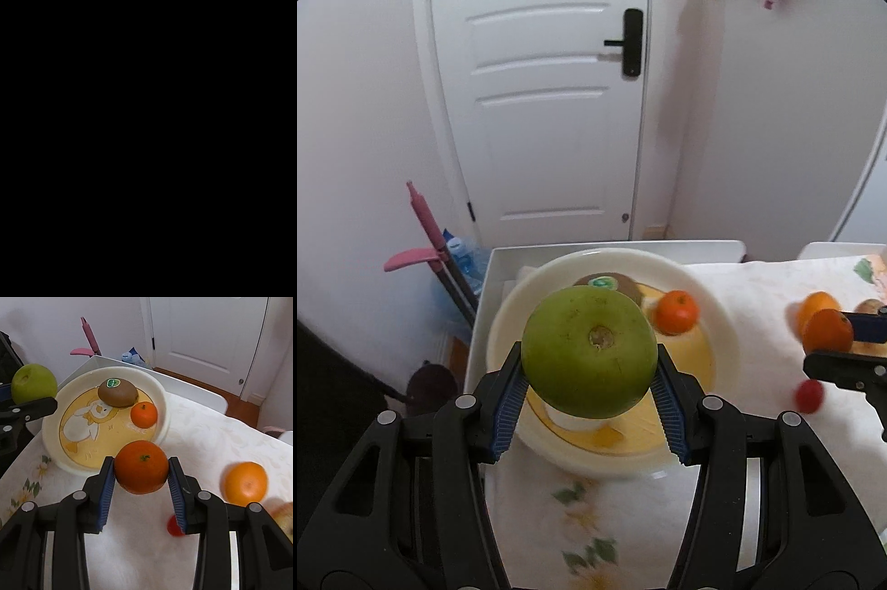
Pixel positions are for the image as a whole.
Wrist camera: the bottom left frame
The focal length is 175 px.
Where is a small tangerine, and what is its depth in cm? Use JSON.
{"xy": [144, 415], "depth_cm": 23.9}
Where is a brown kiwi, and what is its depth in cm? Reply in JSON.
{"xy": [117, 393], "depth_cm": 26.1}
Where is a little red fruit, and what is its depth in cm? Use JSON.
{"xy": [173, 527], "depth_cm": 15.9}
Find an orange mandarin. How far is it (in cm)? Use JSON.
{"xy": [141, 466], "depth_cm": 9.8}
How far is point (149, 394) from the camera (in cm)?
28.5
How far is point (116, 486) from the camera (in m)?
0.215
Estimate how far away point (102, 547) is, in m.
0.168
